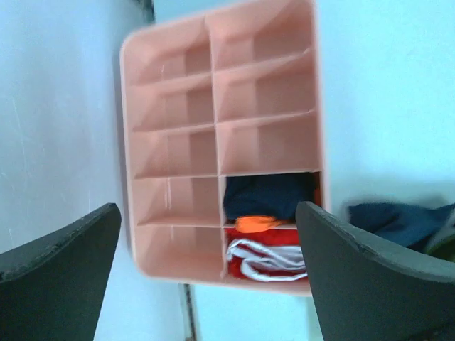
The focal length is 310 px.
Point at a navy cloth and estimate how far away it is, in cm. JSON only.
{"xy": [259, 195], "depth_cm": 35.9}
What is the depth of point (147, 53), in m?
0.42
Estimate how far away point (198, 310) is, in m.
0.45
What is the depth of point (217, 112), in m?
0.39
